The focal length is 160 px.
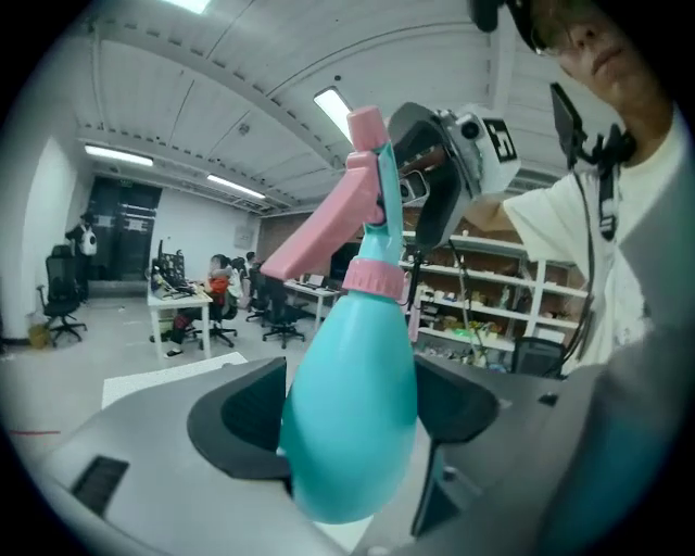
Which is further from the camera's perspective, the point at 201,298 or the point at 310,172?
the point at 310,172

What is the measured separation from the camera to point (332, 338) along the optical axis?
68 millimetres

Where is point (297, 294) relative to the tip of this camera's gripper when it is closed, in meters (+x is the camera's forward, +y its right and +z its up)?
(3.980, -1.278, -0.363)

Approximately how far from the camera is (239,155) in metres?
2.287

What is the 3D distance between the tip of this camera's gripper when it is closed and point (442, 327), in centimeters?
241.8

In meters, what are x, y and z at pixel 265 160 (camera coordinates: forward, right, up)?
(2.488, -1.513, 2.220)

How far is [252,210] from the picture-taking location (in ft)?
14.936

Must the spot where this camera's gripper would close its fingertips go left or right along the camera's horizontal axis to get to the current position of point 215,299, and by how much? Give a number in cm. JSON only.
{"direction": "left", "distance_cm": 168.1}

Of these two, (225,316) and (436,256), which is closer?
(225,316)

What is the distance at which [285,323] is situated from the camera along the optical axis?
2480 mm

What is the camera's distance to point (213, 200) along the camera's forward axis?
3715 mm

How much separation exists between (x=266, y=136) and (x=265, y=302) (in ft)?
8.935

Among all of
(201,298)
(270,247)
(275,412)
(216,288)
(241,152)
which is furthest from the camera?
(270,247)

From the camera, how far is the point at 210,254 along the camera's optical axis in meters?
3.951

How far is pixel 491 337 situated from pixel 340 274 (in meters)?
2.855

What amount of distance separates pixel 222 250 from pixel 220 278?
337.2 cm

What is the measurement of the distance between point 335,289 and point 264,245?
3.045 m

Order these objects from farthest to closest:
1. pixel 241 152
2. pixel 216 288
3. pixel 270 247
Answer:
pixel 270 247 > pixel 241 152 > pixel 216 288

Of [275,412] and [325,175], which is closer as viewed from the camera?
[275,412]

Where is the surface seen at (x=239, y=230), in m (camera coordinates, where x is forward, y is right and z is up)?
(4.612, -3.436, 1.541)

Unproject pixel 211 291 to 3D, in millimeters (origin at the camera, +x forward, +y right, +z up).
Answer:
(1695, -1678, -161)

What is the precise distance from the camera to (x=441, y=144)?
0.113m

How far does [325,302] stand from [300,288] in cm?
77.1

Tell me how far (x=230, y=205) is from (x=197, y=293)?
418.6 centimetres

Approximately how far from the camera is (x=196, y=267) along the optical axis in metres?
3.642

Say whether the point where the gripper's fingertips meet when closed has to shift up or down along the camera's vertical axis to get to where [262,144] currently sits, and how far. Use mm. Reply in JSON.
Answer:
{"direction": "up", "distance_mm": 2224}

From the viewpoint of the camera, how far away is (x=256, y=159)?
2442 millimetres
